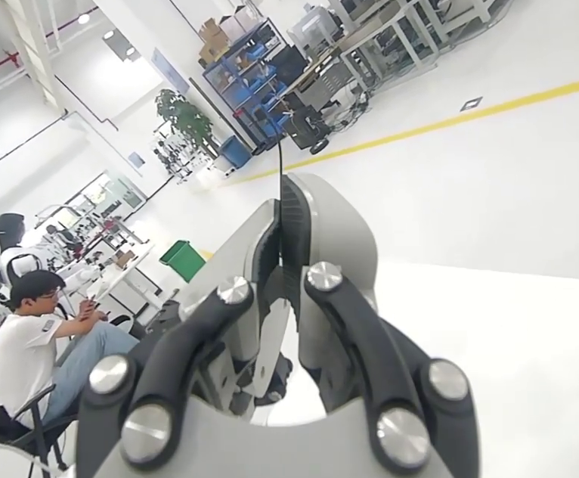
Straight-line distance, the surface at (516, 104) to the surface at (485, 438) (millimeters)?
Straight line: 2164 mm.
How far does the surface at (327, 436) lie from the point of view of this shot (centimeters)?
I'd say 6.5 cm.
